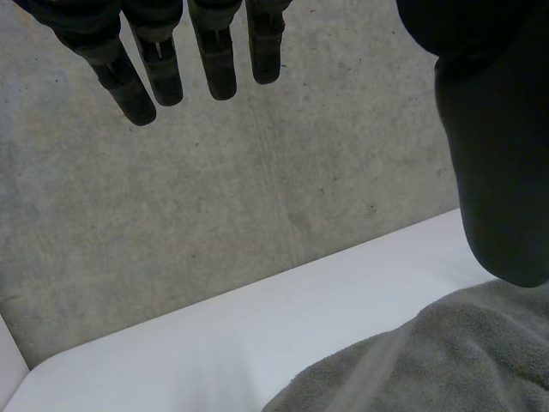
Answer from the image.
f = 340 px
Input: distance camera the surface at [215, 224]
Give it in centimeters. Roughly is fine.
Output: roughly 70 cm
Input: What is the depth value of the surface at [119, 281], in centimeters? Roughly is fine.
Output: roughly 67 cm
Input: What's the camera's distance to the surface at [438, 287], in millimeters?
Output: roughly 595 mm
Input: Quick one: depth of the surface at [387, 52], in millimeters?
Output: roughly 736 mm
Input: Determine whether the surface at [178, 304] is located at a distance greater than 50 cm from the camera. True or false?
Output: true
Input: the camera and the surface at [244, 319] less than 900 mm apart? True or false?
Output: true
